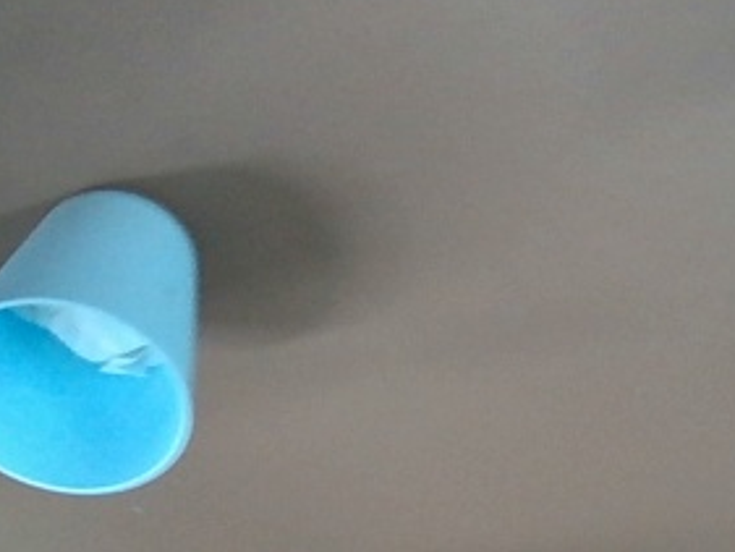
Q: Camera distance of the surface at column 11, row 354 in centimeters?
A: ~32.6 cm
Q: Check whether the surface at column 171, row 485 lies at a greater depth than the surface at column 215, row 281.
A: Yes
Q: I'm trying to figure out if the surface at column 150, row 260 or the surface at column 702, row 346 is closer to the camera. Which?
A: The surface at column 150, row 260
Q: Along the viewing direction, how far away is the surface at column 589, row 27 in centimeters?
A: ~32.2 cm
